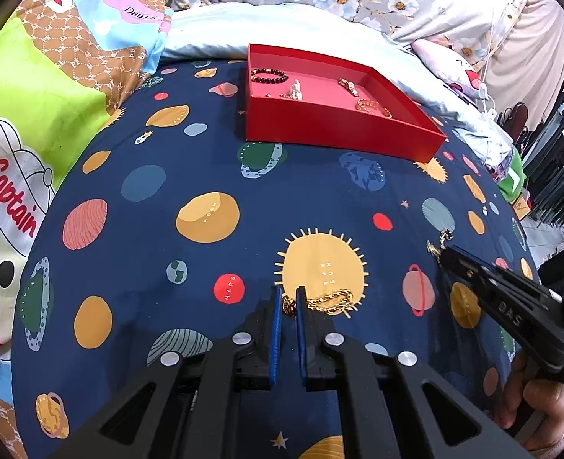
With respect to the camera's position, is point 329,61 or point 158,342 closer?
point 158,342

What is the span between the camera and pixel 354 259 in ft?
0.552

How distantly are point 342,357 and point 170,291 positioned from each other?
10.8cm

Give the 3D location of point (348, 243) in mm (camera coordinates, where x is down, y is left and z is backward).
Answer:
(10, -51, -175)

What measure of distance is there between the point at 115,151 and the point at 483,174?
0.585 metres

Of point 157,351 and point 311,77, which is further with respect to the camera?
point 311,77

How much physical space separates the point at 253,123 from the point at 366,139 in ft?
0.393

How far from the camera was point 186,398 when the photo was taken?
0.185 feet

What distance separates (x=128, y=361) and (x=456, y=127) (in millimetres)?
795

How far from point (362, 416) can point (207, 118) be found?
27.4 cm

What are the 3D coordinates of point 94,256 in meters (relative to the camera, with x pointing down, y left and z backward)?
(0.019, 0.134, -0.128)

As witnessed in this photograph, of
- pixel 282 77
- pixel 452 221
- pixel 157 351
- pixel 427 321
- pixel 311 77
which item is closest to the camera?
pixel 157 351

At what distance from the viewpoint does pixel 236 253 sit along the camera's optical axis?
15.3cm

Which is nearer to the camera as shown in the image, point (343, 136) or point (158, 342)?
point (158, 342)

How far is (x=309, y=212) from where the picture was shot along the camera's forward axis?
0.603ft

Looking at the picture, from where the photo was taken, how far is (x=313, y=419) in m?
0.103

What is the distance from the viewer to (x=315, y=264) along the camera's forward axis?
160 millimetres

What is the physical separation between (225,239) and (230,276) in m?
0.026

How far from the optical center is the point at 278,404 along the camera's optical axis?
10.6 centimetres

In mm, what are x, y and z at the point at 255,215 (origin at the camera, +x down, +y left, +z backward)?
(-10, 19, -172)

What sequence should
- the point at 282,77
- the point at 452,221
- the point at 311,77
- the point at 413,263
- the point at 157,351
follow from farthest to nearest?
1. the point at 311,77
2. the point at 282,77
3. the point at 452,221
4. the point at 413,263
5. the point at 157,351

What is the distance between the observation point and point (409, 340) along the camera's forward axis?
0.139 m

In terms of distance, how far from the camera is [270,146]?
220 mm
